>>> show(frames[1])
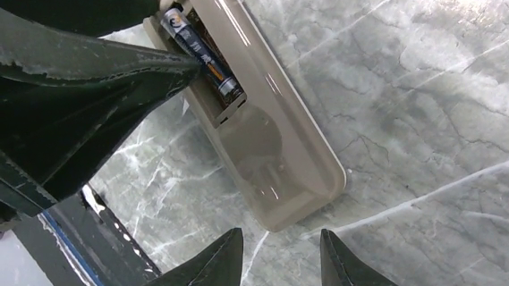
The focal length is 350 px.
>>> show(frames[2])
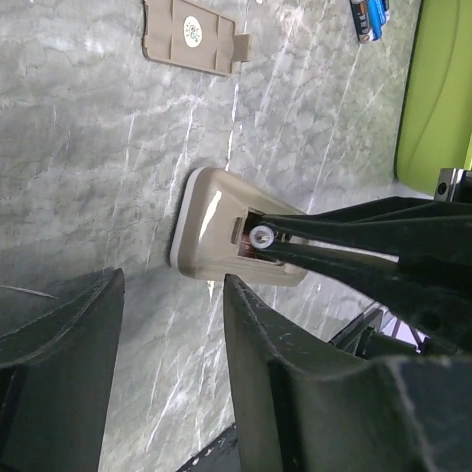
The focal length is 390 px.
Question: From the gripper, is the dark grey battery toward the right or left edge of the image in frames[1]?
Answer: Left

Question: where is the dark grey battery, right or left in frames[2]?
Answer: Right

